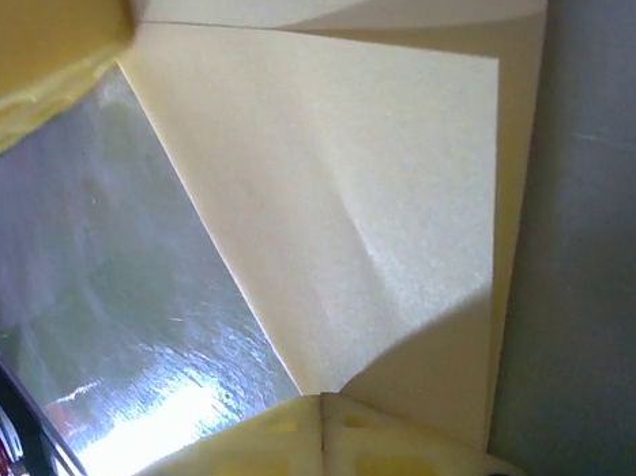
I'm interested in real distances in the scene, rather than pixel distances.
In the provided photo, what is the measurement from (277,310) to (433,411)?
0.03 meters

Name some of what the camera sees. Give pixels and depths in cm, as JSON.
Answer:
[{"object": "paper", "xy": [350, 187], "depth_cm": 7.5}]

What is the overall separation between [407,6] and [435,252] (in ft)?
0.10

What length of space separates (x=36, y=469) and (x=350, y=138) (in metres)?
0.33

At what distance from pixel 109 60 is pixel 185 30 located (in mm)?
24

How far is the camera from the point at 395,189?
7.0 cm

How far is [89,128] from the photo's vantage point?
0.13 meters

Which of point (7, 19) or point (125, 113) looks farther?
point (125, 113)

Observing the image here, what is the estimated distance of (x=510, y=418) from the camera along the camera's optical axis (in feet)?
0.23

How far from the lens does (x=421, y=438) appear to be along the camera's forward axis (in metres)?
0.07

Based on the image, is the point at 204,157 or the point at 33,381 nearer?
the point at 204,157

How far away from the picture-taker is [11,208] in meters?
0.21

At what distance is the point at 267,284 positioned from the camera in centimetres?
9.8

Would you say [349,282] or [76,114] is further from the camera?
[76,114]

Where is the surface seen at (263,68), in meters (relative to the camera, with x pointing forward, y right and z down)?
(0.080, -0.008, -0.026)

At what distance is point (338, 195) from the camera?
0.08 meters

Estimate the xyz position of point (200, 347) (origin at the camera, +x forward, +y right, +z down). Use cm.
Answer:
(12.5, -2.7, 2.6)

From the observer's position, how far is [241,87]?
86 millimetres
